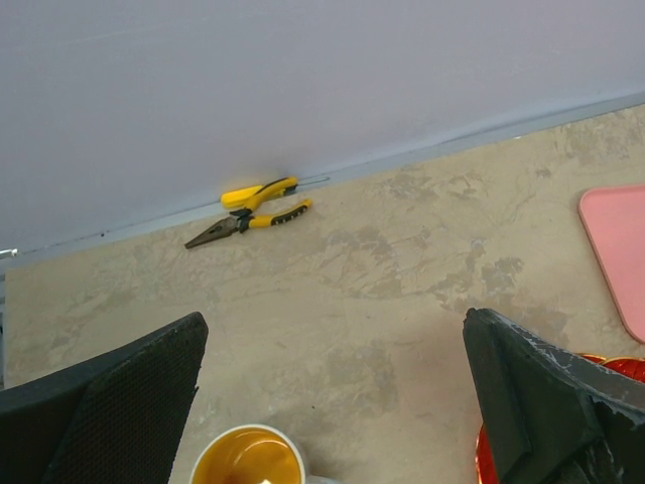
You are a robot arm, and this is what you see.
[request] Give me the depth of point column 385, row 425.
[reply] About 45.3 centimeters.
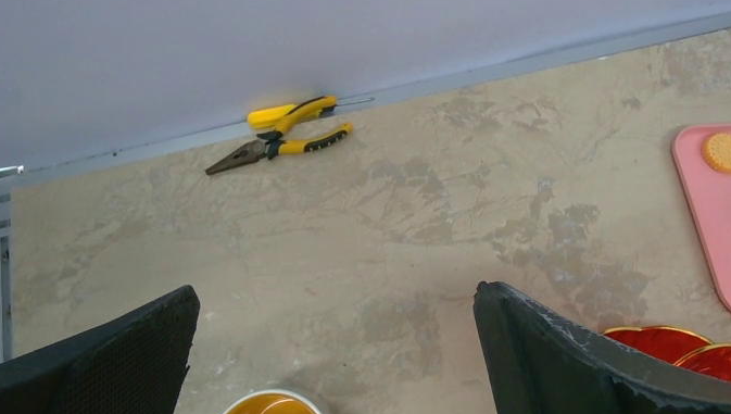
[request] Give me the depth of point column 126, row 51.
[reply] About 41.8 centimeters.
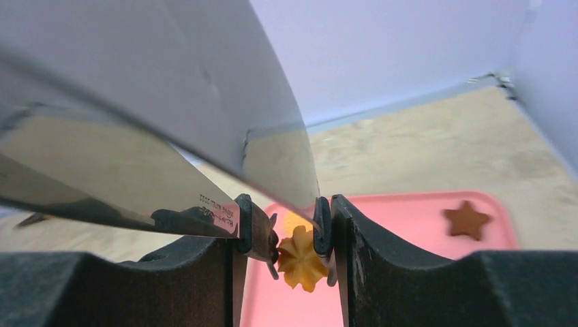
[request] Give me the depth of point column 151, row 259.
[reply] About 6.9 centimeters.
